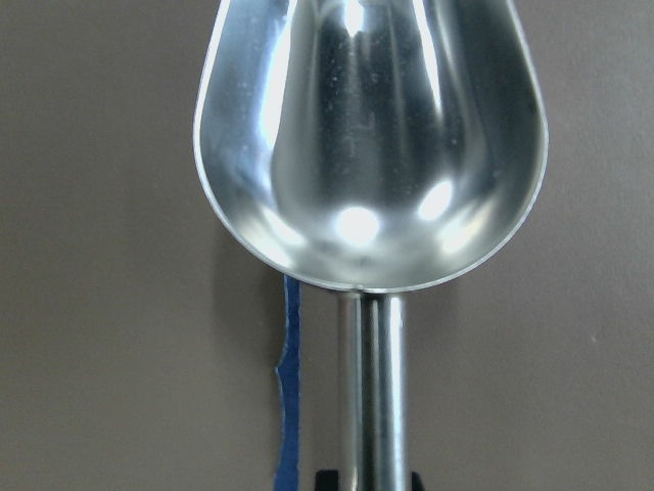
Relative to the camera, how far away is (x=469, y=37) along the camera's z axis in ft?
0.491

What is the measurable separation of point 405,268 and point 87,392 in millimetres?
145

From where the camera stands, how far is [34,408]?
0.631 ft

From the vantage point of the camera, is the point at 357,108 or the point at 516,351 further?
the point at 516,351

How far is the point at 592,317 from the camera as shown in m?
0.190

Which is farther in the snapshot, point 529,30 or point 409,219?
point 529,30

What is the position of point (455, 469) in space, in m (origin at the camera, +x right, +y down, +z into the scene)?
(0.050, 0.089, 0.188)

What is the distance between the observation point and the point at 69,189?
7.76 inches

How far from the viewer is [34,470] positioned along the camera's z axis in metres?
0.191

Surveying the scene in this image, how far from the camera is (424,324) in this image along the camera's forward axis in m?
0.191

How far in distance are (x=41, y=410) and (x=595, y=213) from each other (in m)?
0.240

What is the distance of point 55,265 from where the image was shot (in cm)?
19.5

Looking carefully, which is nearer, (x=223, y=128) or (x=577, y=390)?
(x=223, y=128)

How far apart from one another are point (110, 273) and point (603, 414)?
207mm

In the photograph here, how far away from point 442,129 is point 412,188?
2.1 centimetres

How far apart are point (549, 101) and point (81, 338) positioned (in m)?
0.216

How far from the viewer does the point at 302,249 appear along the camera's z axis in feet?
0.440

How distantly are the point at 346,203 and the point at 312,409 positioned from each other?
0.093m

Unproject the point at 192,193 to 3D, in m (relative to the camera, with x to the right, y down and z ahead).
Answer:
(-0.056, -0.021, 0.196)

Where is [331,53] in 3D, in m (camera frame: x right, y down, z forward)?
(0.001, -0.062, 0.155)

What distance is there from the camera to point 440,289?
19.2 cm
